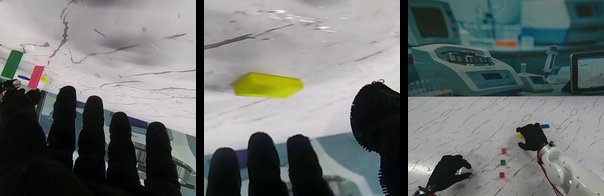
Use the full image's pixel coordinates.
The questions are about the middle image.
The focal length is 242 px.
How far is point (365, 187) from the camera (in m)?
0.750
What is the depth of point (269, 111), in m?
0.223
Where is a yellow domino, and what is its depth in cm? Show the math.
Pixel: (268, 84)
Opposite edges: (233, 83), (303, 88)
Size in pixels = √((303 - 233)² + (88 - 83)²) = 70 px
True size ≈ 4.6 cm
Distance from the camera = focal length × true size / size in pixels = 242 × 4.6 / 70 = 15.9 cm
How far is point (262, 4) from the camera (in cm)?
8.5
